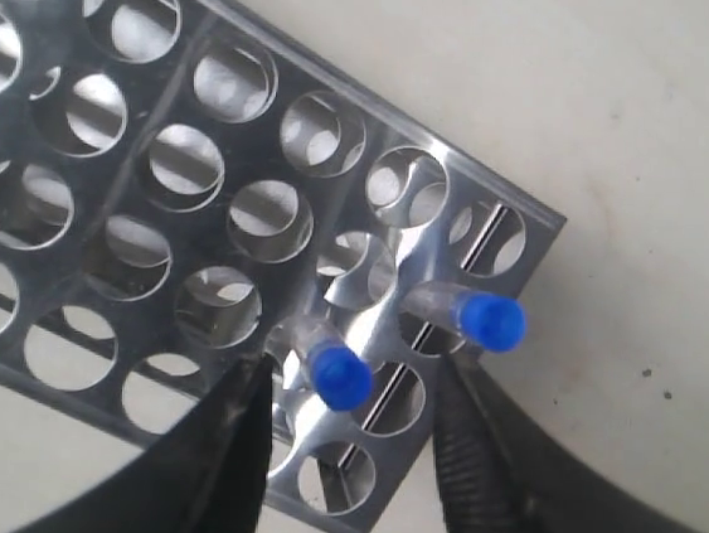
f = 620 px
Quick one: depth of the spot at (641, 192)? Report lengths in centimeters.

26.6 centimeters.

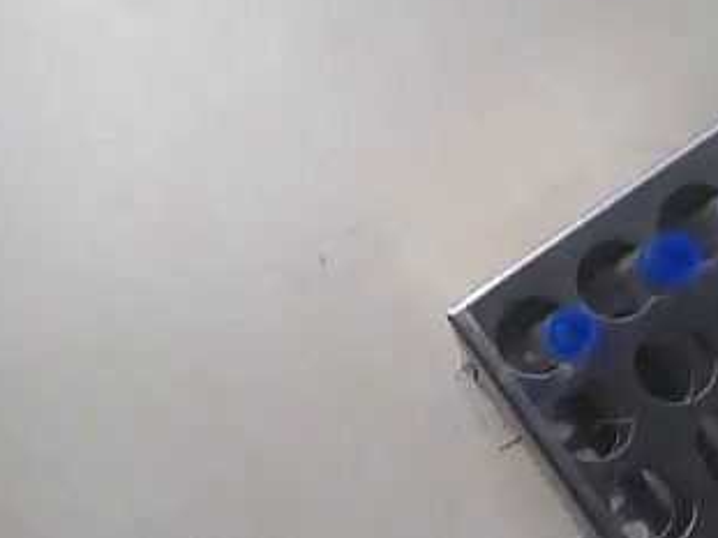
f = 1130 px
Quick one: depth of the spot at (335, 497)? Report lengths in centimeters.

37.3 centimeters.

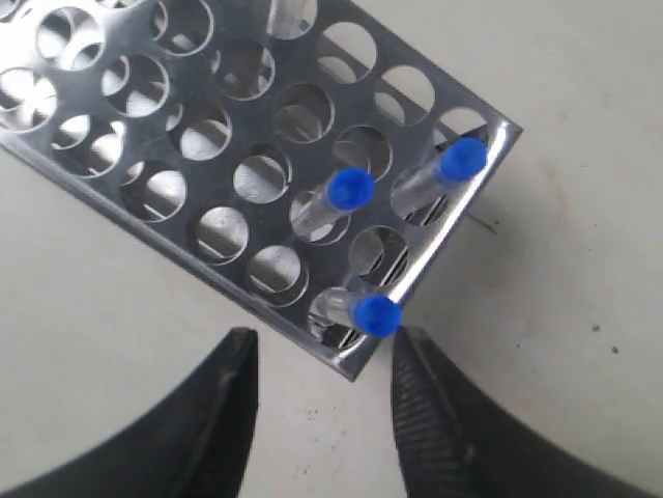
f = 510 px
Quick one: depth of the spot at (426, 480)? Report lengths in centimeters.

9.1 centimeters.

